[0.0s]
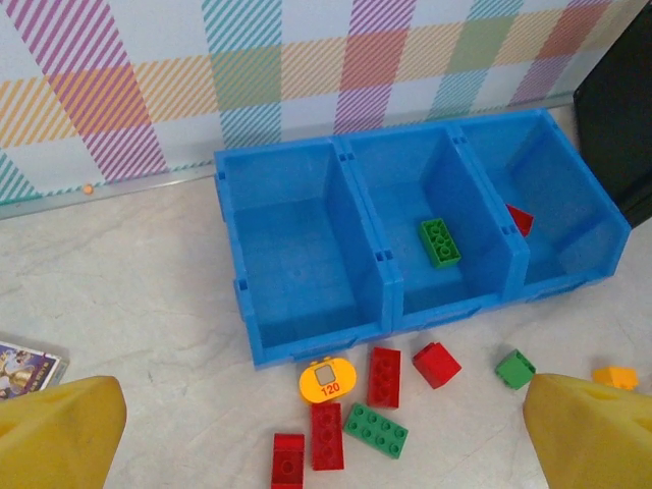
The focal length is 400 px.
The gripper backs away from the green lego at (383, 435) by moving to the left.
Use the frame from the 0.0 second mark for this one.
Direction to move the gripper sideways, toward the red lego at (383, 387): right.
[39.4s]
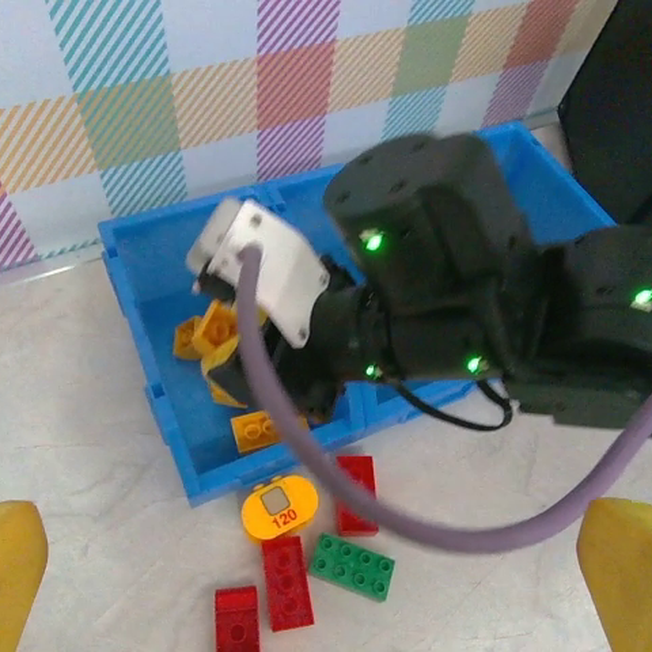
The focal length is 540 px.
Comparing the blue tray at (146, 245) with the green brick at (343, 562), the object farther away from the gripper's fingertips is the blue tray.
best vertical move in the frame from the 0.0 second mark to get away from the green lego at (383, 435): up
